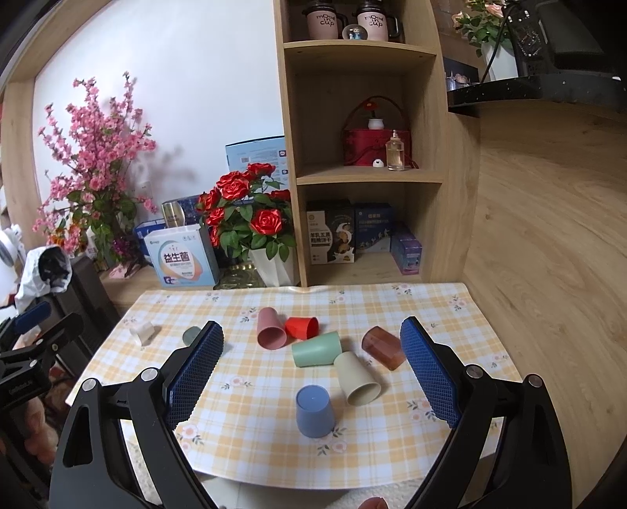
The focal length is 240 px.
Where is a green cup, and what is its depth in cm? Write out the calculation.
Pixel: (316, 349)
Edge pixels: (292, 357), (341, 345)
Size in pixels = √((341 − 292)² + (357 − 345)²) = 50 px
Real size ≈ 10.7 cm
Depth = focal length × real size ÷ size in pixels = 240 × 10.7 ÷ 50 = 51.4 cm
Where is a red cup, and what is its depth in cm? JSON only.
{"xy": [302, 327], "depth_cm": 56.0}
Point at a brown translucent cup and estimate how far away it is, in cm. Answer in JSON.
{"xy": [383, 347], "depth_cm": 47.7}
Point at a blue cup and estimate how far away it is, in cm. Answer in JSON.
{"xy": [314, 409], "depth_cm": 32.2}
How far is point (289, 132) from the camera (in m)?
0.55
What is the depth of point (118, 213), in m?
1.02
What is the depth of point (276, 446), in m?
0.34
